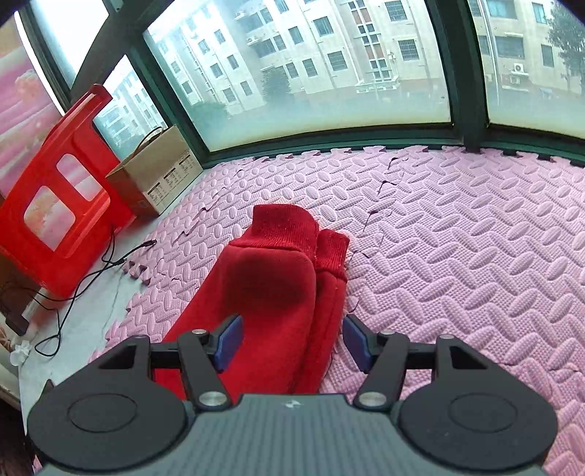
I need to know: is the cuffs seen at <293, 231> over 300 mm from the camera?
no
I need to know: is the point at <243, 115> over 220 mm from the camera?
yes
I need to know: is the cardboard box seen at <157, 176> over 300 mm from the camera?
yes
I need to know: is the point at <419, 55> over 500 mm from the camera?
no
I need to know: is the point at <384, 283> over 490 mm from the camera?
no
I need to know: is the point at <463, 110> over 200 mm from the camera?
yes
